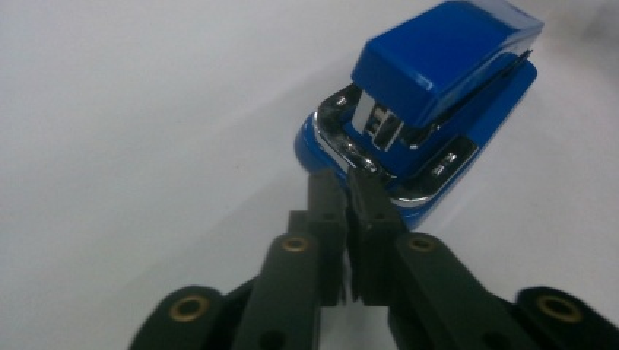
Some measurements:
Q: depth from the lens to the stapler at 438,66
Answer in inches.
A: I'd estimate 3.1 inches.
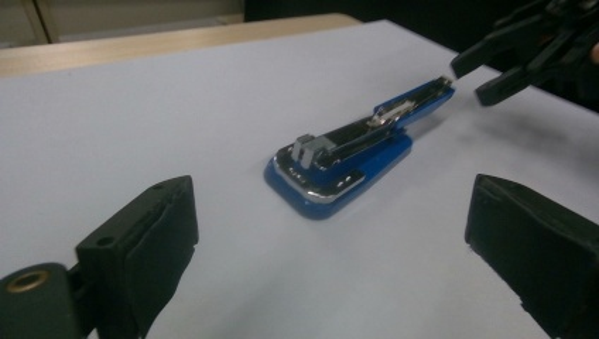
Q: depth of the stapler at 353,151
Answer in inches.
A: I'd estimate 8.5 inches.
